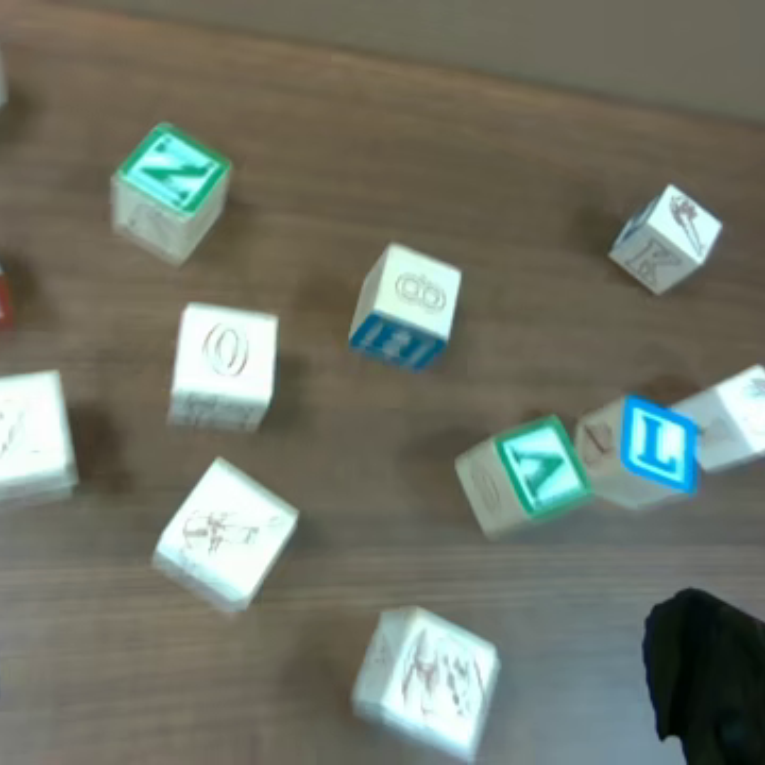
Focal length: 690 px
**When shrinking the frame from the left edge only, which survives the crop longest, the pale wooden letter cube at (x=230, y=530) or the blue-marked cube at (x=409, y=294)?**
The blue-marked cube

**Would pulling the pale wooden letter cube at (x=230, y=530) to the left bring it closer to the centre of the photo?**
No

